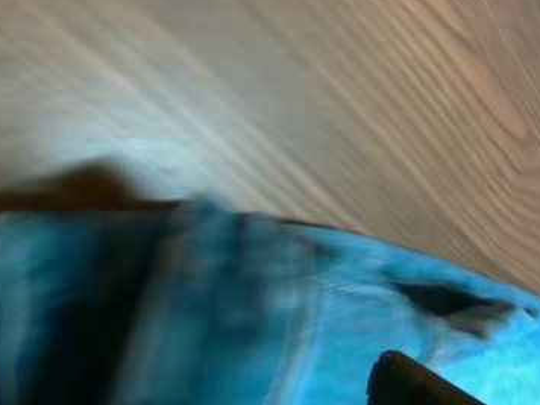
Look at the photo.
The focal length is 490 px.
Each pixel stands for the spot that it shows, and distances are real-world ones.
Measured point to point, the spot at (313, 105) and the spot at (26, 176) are 13.1cm apart.
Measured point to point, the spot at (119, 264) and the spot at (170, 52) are 8.3cm apart.
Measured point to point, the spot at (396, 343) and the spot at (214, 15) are 19.5cm apart.
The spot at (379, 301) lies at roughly 27.1cm from the camera.
